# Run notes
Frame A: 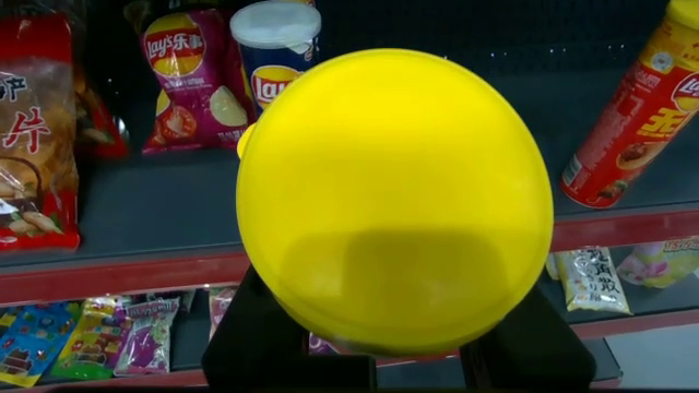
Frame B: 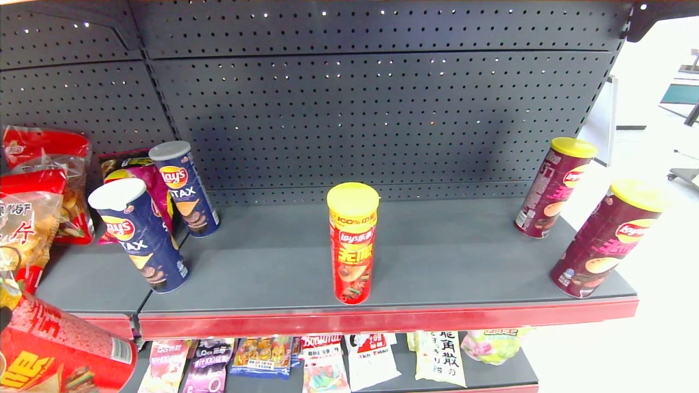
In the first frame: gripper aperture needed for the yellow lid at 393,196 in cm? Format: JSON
{"estimate_cm": 6.3}
